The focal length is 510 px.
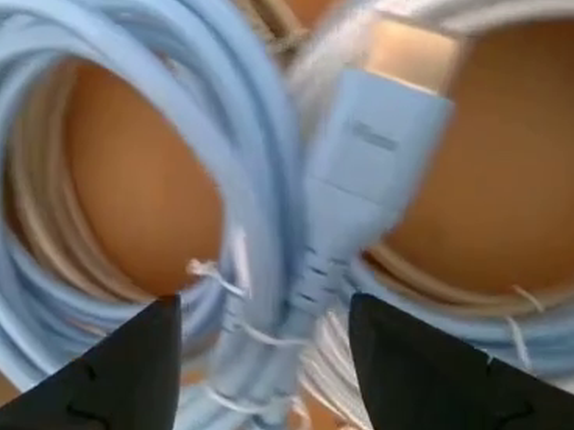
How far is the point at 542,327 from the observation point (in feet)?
0.509

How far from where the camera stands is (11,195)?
17.9 centimetres

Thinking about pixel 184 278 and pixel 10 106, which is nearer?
pixel 10 106

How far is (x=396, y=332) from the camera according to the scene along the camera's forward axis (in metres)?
0.088

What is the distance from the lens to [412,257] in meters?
0.191

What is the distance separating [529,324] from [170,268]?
0.128 meters

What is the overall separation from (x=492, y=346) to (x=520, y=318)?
16 millimetres

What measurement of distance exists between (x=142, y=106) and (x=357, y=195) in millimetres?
128

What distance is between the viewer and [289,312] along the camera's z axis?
0.107 metres

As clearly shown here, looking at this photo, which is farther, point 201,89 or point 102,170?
point 102,170

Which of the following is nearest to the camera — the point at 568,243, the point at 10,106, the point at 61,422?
the point at 61,422

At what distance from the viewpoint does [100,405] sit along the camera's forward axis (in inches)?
2.31

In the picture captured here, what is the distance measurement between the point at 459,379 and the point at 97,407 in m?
0.048

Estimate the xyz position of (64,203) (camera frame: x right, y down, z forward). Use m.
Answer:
(-0.092, -0.005, 0.199)

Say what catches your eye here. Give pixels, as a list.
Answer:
- coiled light-blue USB cable (180, 172)

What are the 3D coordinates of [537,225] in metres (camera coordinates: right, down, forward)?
(0.085, 0.004, 0.186)

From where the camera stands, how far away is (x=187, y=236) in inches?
8.00

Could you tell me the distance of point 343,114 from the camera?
9.5cm
